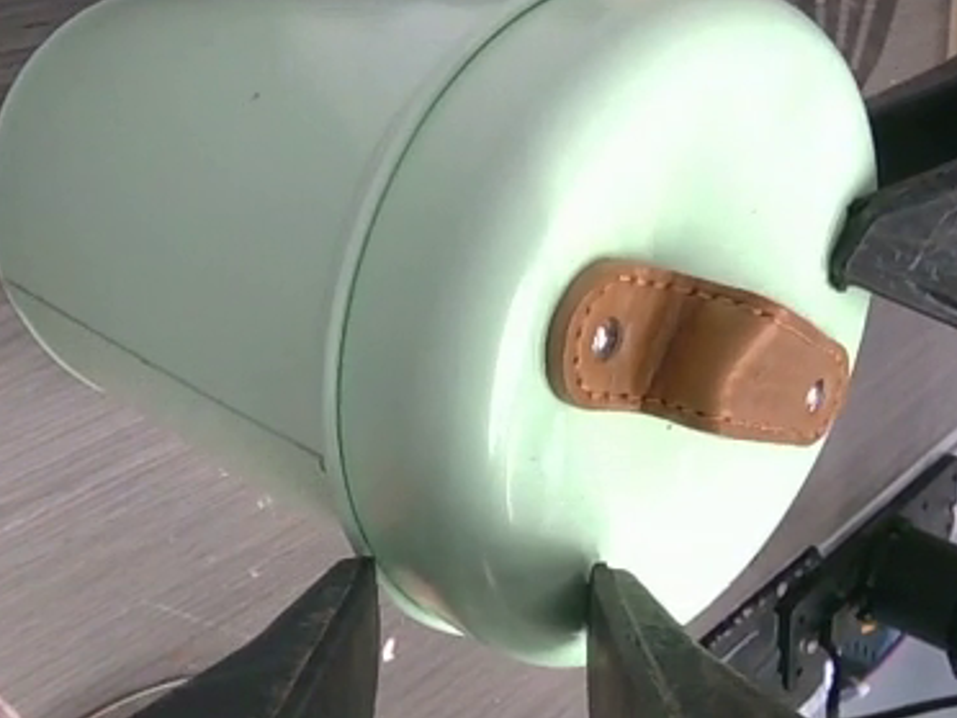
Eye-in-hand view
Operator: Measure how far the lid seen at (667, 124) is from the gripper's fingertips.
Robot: roughly 6.9 cm
